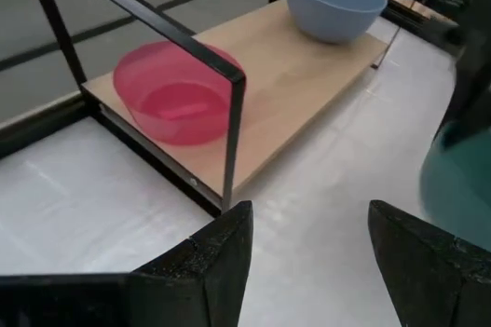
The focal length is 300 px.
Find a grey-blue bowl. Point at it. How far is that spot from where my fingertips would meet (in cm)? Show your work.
Where the fingertips would meet: at (312, 214), depth ≈ 11.0 cm
Grey-blue bowl: at (334, 15), depth ≈ 39.6 cm
Forward = object depth - fingertip depth = 39.6 - 11.0 = 28.6 cm
Right of the fingertips ≈ 5.6 cm
Down from the fingertips ≈ -21.3 cm
Distance = sqrt(forward^2 + right^2 + down^2) = sqrt(28.6^2 + 5.6^2 + (-21.3)^2) = 36.1 cm
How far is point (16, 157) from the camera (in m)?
0.293
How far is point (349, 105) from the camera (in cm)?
46.1
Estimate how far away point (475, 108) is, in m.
0.264
